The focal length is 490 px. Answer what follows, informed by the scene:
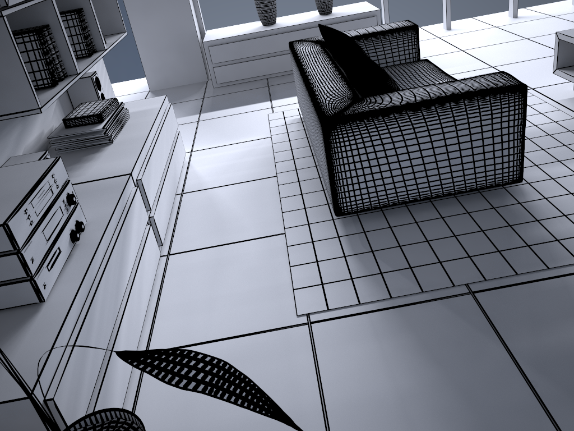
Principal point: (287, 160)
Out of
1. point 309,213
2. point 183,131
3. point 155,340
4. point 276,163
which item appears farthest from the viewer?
point 183,131

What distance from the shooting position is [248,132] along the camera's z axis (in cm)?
359

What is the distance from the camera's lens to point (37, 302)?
141 centimetres

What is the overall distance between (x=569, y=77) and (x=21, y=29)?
3186 mm

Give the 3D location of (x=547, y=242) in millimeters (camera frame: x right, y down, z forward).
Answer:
(1044, 329, 1977)

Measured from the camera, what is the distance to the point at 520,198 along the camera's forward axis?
2281mm

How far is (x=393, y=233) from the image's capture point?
220 centimetres

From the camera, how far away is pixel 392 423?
1.40 meters

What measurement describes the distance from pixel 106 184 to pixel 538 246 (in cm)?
179

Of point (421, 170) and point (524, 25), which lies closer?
point (421, 170)

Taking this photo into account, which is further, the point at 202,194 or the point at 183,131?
the point at 183,131

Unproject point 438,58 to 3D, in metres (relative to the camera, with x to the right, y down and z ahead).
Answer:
(1.36, -0.91, 4.43)

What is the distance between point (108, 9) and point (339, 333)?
109 inches

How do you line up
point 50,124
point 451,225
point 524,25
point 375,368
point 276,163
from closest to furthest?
point 375,368 < point 451,225 < point 50,124 < point 276,163 < point 524,25

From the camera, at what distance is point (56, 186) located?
5.30ft

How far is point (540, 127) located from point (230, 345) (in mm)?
2202

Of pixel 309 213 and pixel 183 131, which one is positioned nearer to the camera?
pixel 309 213

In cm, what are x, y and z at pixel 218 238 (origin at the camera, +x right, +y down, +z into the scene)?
(-33, 38, 240)

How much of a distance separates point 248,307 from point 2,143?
131cm

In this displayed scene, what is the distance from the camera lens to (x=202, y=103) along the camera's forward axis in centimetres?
438

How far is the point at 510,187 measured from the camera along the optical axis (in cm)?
238

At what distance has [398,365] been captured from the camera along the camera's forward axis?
5.16ft

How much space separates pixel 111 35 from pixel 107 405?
2695mm
